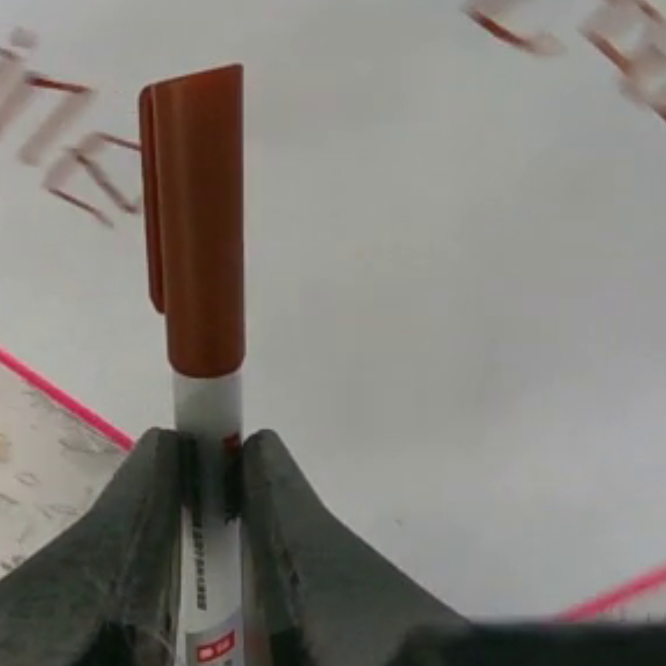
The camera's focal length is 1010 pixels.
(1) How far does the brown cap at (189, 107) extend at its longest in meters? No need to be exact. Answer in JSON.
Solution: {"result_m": 0.04}
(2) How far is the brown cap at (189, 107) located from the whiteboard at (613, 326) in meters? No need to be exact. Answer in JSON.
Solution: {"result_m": 0.18}
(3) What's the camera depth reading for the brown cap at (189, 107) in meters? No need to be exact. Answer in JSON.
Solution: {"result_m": 0.13}
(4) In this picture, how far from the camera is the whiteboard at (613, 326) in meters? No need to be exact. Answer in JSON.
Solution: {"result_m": 0.27}
